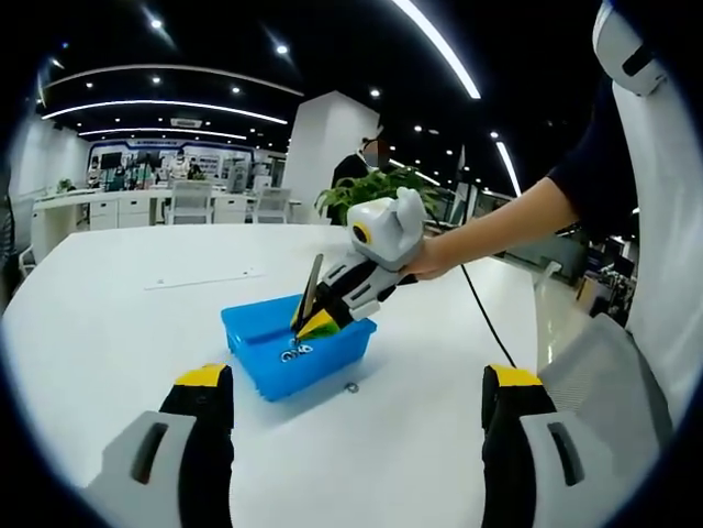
Q: Which has more distance from the camera: the washer at (352, 386) or the point at (242, 343)?
A: It's the washer at (352, 386).
Q: Depth of the container at (313, 369) from the viewer in mm?
A: It's roughly 227 millimetres from the lens.
Q: Which object lies further away from the lens, the point at (420, 163) or the point at (331, 310)?
A: That's the point at (420, 163).
Q: Give me the depth of the point at (309, 111). Answer in mm.
A: Maybe 3334 millimetres.
Q: depth from camera for the point at (260, 317)
Answer in mm.
A: The point at (260, 317) sits about 290 millimetres away.
Q: I'm trying to figure out if the point at (205, 191) or the point at (323, 298) is closer to the camera. Which?
A: It looks like the point at (323, 298) is nearer.
Q: I want to know how far the point at (323, 298) is from the container at (313, 369). Answer in mm.
A: Straight line: 84 millimetres.
